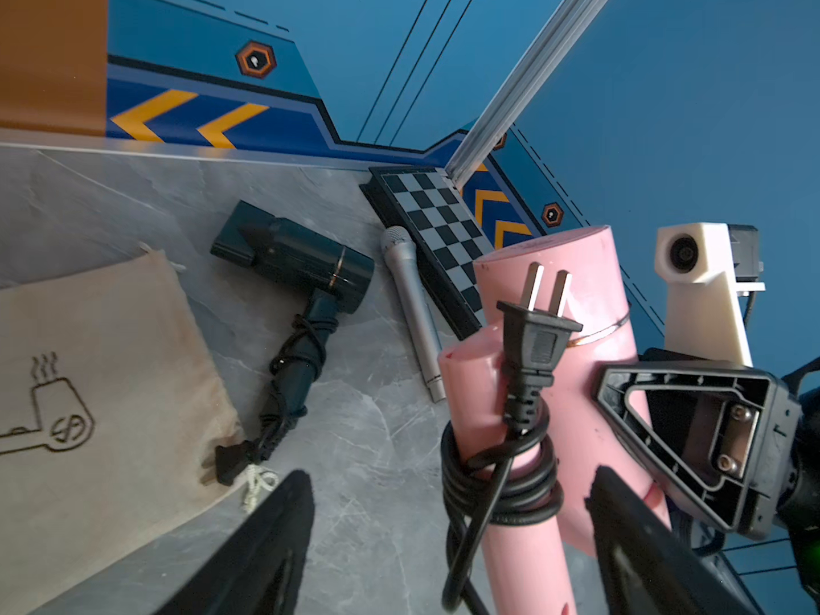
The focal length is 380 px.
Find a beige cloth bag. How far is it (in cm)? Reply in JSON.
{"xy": [114, 315], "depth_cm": 31.5}
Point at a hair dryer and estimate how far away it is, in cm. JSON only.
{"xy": [312, 259], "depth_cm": 40.5}
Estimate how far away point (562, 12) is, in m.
0.648
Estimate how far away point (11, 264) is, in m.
0.305
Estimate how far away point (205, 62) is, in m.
0.428
